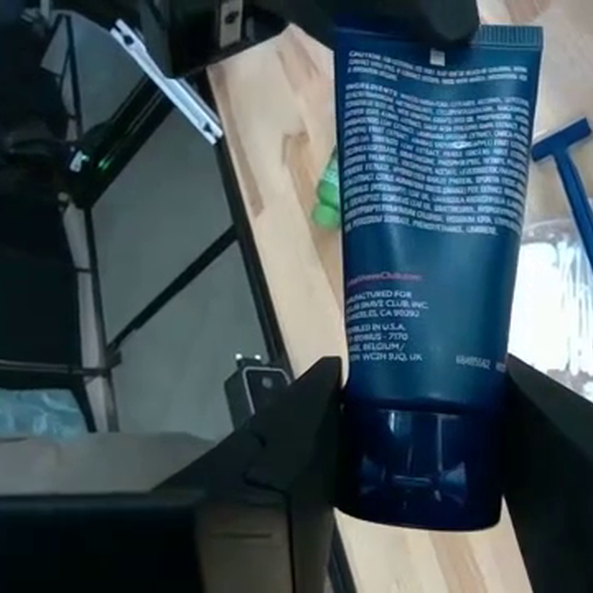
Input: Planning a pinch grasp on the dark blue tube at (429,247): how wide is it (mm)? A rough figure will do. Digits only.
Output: 30
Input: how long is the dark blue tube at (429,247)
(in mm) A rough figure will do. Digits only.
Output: 82
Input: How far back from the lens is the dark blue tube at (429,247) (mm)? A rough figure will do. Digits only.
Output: 91
